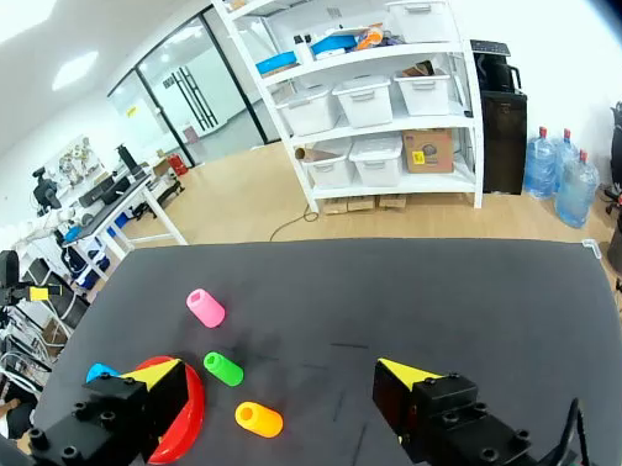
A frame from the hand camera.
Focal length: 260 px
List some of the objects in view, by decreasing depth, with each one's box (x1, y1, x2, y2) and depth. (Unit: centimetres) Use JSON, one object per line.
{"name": "cardboard box", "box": [321, 197, 348, 215], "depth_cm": 166.8}
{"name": "cardboard box", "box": [347, 196, 375, 212], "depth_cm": 157.9}
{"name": "white storage bin", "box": [305, 138, 355, 189], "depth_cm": 150.5}
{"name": "cardboard box", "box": [379, 195, 407, 210], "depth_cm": 149.9}
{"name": "white storage bin", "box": [349, 134, 404, 187], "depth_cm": 130.0}
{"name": "cardboard box", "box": [404, 129, 454, 174], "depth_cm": 124.9}
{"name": "white storage bin", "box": [278, 85, 339, 136], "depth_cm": 118.7}
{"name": "white storage bin", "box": [333, 75, 392, 128], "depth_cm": 103.4}
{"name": "white storage bin", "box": [395, 73, 452, 116], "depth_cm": 94.0}
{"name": "pink plastic cup", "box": [186, 288, 226, 328], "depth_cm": 36.6}
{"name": "green plastic cup", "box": [204, 351, 244, 387], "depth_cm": 28.6}
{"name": "red plate", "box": [137, 356, 205, 465], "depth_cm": 26.2}
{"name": "orange plastic cup", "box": [236, 402, 284, 438], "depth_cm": 22.3}

